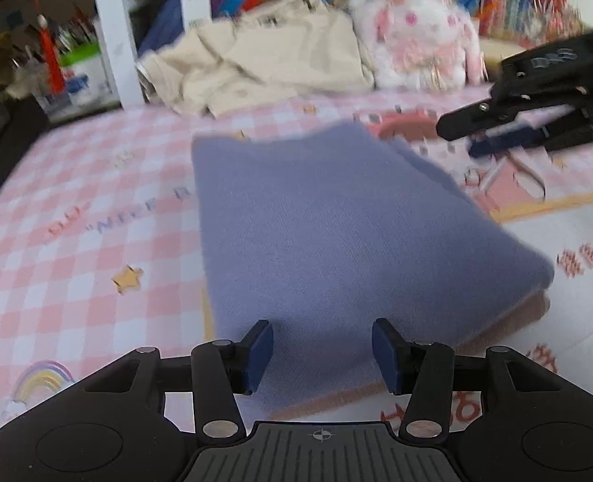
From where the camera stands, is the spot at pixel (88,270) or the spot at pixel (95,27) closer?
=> The spot at pixel (88,270).
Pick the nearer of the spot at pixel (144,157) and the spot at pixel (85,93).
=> The spot at pixel (144,157).
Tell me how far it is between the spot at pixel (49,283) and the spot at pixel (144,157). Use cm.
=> 17.7 centimetres.
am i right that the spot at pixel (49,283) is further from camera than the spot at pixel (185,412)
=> Yep.
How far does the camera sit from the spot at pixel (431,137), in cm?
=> 36.1 centimetres.
